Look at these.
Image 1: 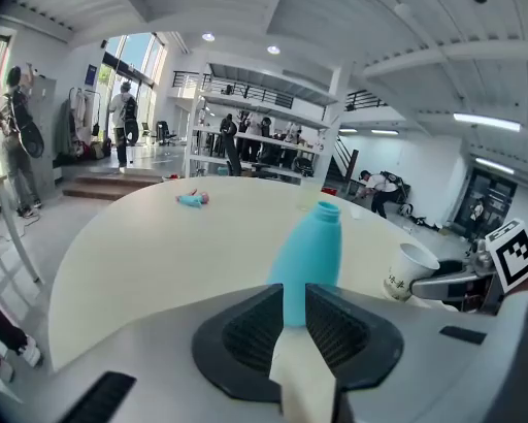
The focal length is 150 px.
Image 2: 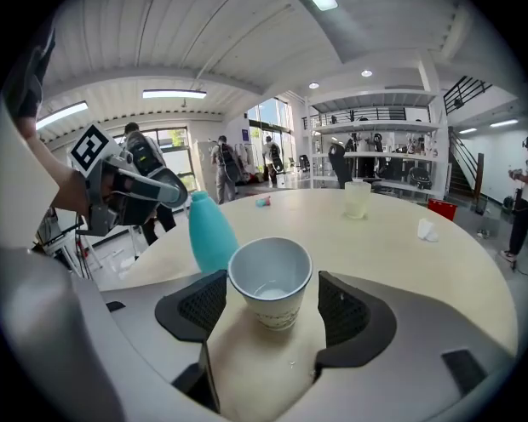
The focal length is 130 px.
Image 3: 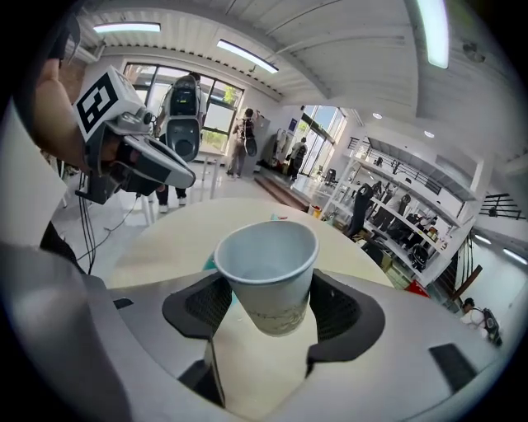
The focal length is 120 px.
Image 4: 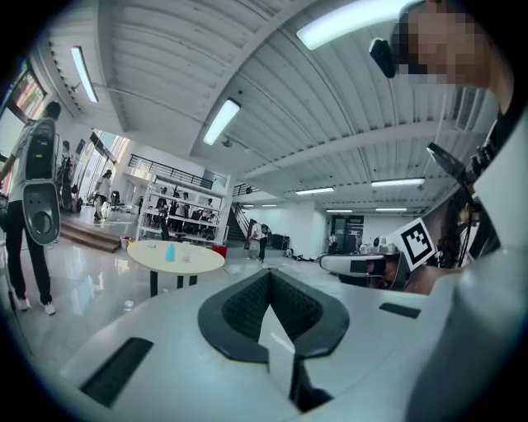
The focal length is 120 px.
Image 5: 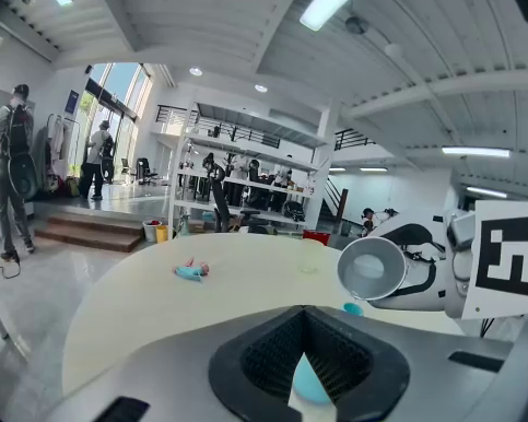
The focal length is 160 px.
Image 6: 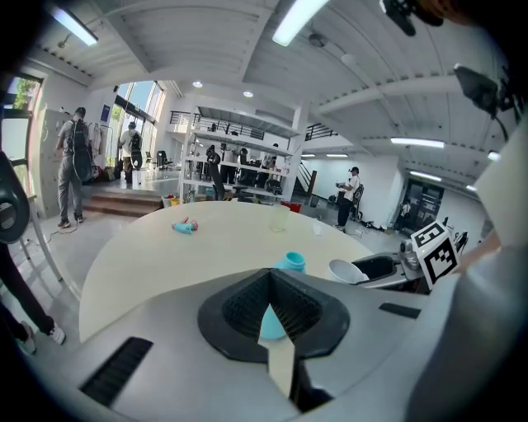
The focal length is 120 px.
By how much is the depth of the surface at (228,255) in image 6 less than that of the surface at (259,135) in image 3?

3174 millimetres

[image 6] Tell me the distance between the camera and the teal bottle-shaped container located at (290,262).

130 millimetres

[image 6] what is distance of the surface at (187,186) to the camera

2171 millimetres

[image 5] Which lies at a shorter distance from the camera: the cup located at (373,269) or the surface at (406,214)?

The surface at (406,214)

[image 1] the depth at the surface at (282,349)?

132 millimetres

